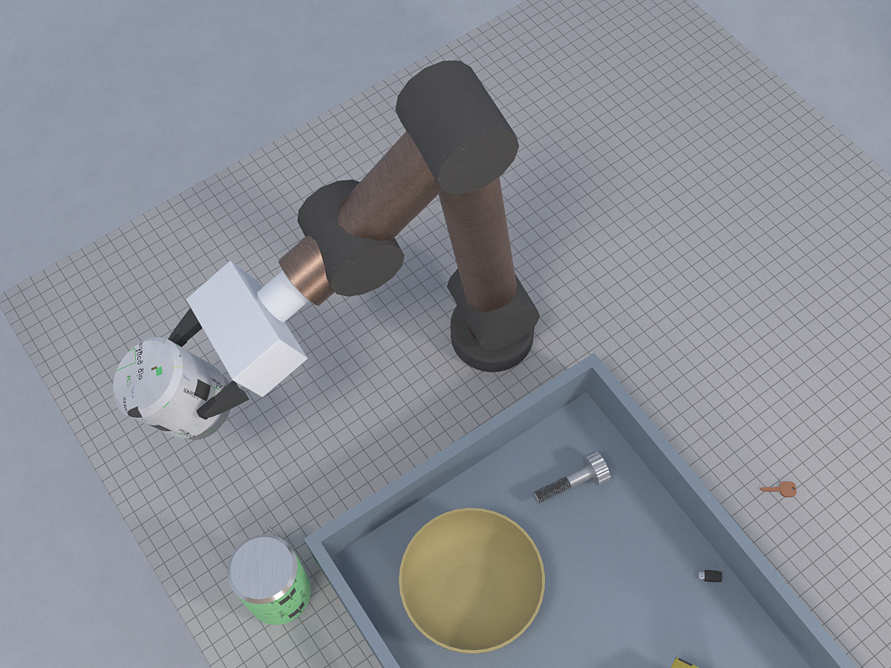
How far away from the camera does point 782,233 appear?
1.404m

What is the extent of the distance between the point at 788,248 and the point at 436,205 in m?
0.473

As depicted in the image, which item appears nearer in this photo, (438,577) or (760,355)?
(438,577)

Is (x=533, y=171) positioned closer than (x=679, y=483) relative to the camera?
No

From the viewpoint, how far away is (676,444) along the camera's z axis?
127.1 cm

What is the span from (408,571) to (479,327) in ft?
0.950

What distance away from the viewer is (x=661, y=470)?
1.219 m

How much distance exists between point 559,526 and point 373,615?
0.236m

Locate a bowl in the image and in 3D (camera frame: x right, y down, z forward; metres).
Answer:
(471, 580), at (0.030, 0.280, 1.194)

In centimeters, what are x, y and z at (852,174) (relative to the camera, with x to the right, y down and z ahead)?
(55.9, -22.0, 144.5)

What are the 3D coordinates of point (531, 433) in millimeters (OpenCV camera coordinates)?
(104, 122, 1279)

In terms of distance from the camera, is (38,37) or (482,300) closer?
(482,300)

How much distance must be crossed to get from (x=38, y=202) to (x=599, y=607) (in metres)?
1.631

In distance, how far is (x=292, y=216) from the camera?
1438 millimetres

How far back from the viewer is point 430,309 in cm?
136.5

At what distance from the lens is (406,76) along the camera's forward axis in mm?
1547

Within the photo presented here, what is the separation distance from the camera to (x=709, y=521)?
1.175 metres

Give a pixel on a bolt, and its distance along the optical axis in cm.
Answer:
[574,479], 122.3 cm

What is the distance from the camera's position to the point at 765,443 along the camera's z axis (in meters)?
1.268
